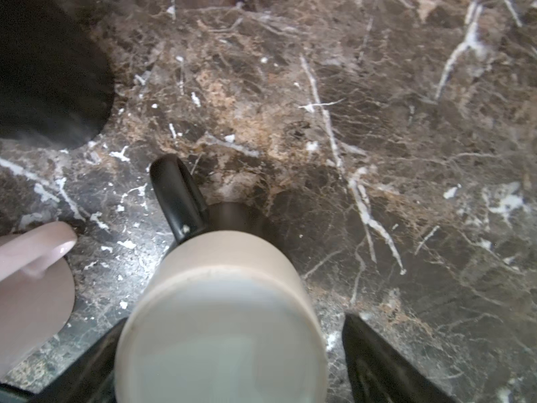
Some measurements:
Q: Is it false that the handle near (38,248) sits right of the photo's centre?
A: Yes.
Q: Which way would a fan aimed from the handle near (38,248) at the mug near (221,338) push the air, left or right as seen by the camera?
A: Right.
Q: By the rule that equal-sized things look smaller with distance, which of two equal-sized objects at these positions would seem smallest, the mug near (221,338) or the handle near (38,248)?
A: The handle.
